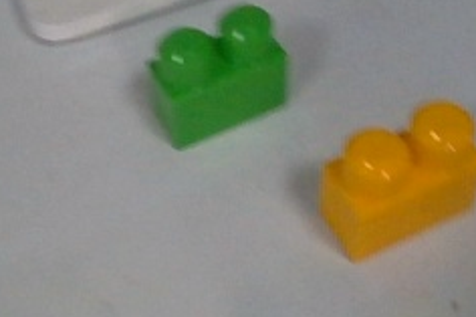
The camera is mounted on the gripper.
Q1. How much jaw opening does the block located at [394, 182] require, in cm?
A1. 7.5 cm

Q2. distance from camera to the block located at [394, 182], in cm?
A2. 34.2 cm

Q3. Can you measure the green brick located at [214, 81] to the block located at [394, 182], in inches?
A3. 4.2 in

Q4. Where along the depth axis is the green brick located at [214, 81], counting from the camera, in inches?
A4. 16.0 in

